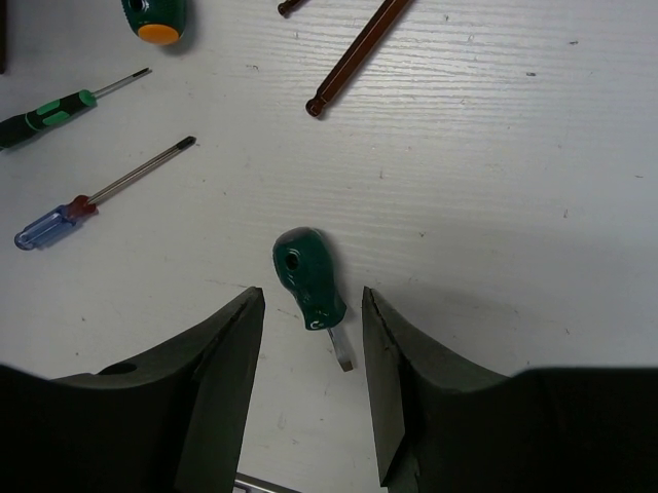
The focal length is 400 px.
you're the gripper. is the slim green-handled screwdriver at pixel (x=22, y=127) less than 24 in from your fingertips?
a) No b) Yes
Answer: b
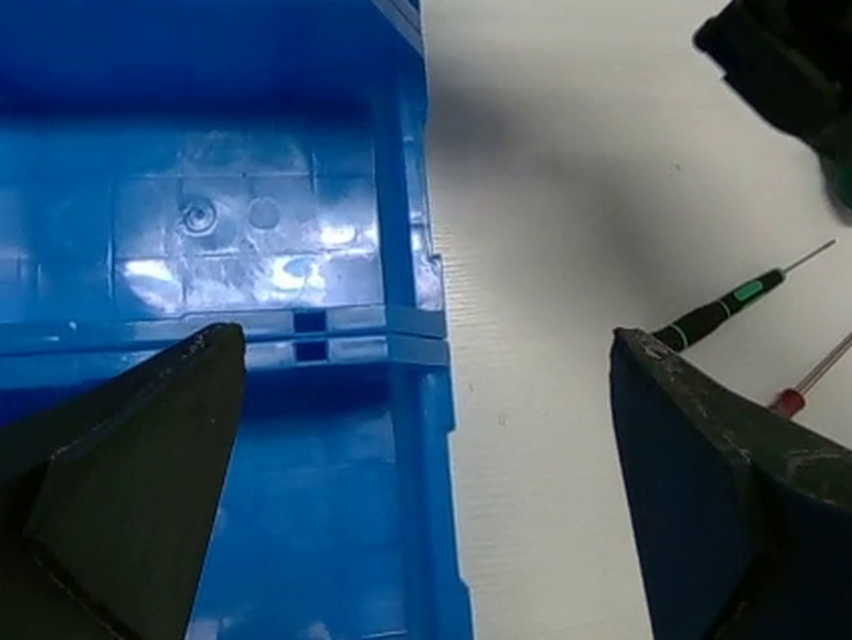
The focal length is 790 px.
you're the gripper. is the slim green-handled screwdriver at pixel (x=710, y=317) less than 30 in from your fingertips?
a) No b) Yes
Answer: b
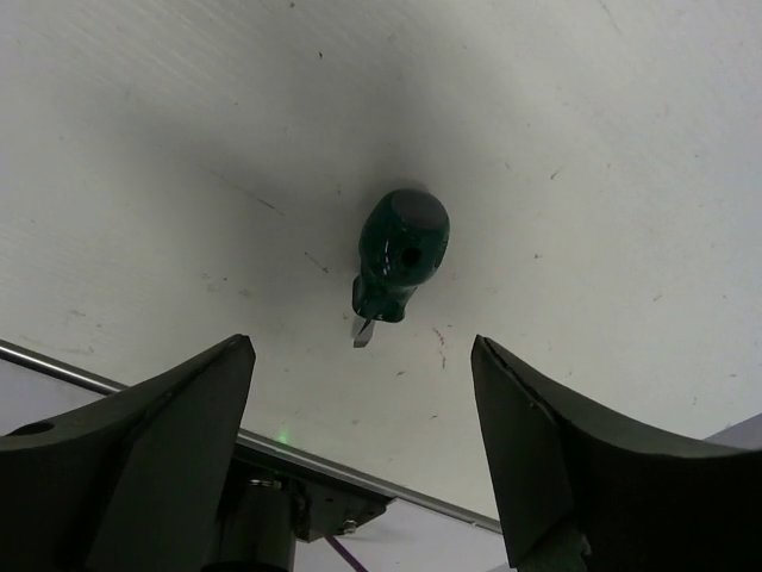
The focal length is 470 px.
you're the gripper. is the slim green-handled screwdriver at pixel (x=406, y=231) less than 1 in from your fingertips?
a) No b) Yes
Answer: a
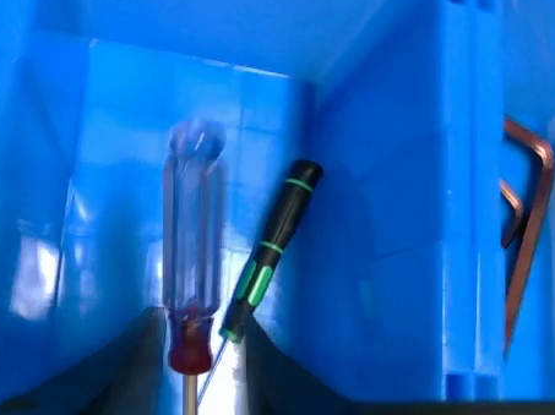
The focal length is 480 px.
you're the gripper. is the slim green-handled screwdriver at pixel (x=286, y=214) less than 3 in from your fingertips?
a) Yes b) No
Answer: b
